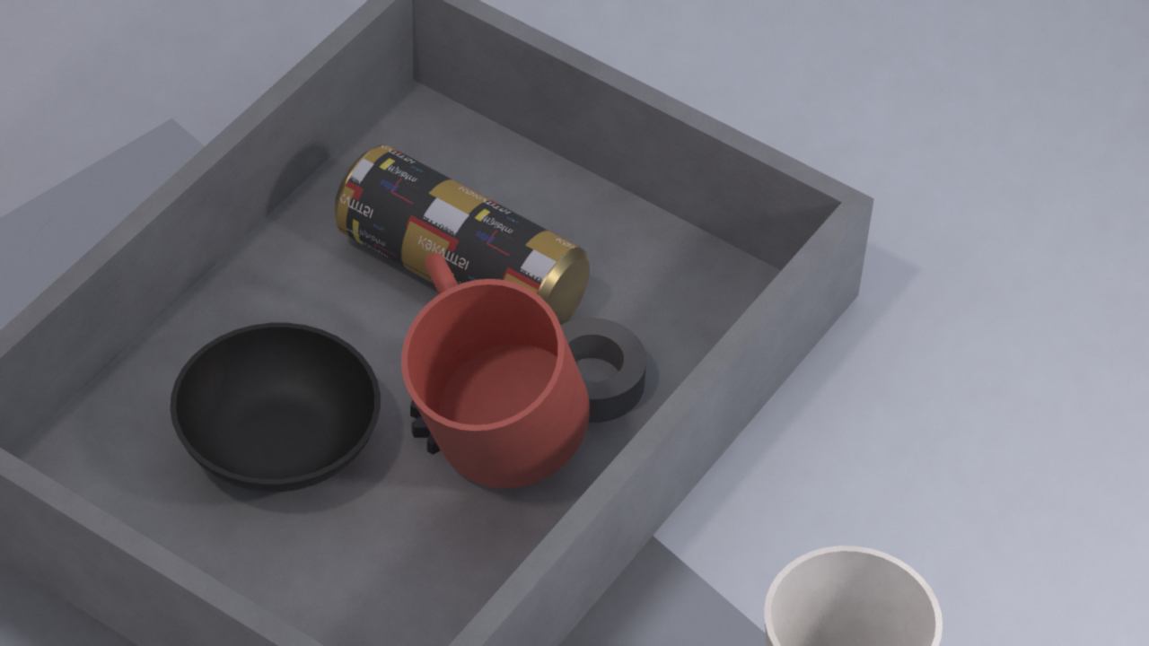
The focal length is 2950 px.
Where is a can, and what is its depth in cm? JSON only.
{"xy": [454, 228], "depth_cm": 152.9}
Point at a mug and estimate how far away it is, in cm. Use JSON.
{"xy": [494, 378], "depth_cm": 149.4}
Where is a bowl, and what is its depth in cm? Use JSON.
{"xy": [276, 406], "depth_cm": 150.6}
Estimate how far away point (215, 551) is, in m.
1.449
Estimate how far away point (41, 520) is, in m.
1.390
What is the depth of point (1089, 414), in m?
1.535
